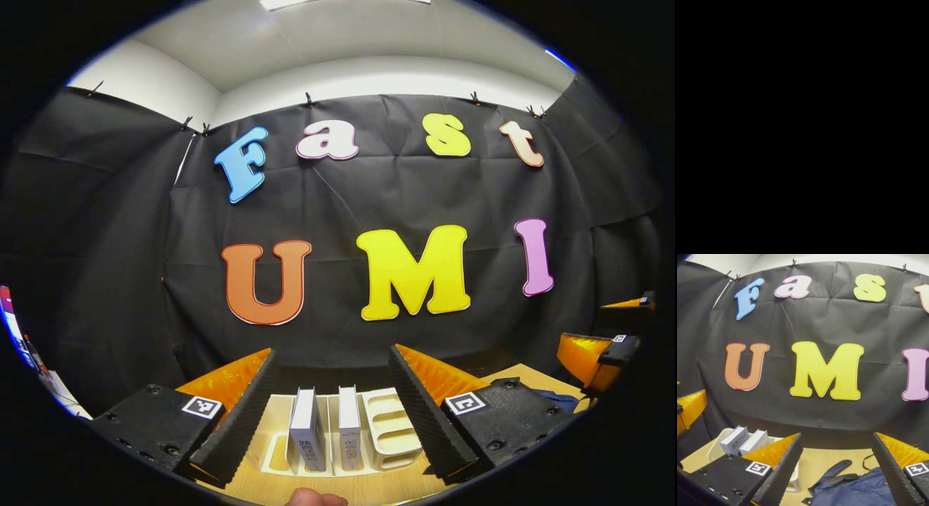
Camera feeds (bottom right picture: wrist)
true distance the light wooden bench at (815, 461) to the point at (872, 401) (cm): 45.2
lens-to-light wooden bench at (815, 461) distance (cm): 63.2
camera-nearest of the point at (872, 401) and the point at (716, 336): point at (872, 401)
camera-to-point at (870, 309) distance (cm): 60.3
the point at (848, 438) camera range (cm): 66.0
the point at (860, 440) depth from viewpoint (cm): 65.0
